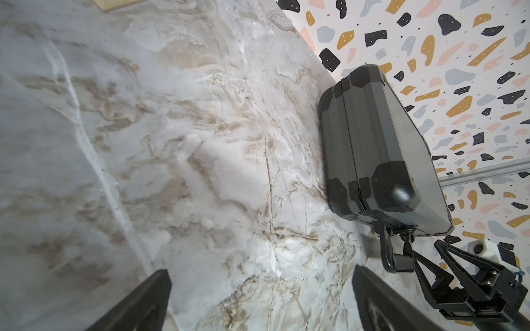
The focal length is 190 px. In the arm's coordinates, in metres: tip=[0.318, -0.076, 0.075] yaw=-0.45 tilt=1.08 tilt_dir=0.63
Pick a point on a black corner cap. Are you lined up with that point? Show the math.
Black corner cap: at (396, 198)
Going straight down, the gripper lands at: (206, 272)
Gap right in the image ≈ 0.170 m
Gap up in the image ≈ 0.066 m
Image right, in the arm's axes = (cos(yaw), sin(yaw)) = (cos(-0.45), sin(-0.45)) = (0.900, -0.435)
Image up, in the arm's axes = (-sin(yaw), cos(yaw)) = (0.435, 0.900)
Move = gap right × image right + gap up × image up = 0.170 × (0.900, -0.435) + 0.066 × (0.435, 0.900) = (0.182, -0.015) m
Goal = tip + move = (0.318, -0.076) + (0.182, -0.015) = (0.500, -0.091) m
Length of the move = √(0.182² + (-0.015)²) = 0.183 m
Lined up (within 0.02 m)? 0.183 ≥ 0.02, so no
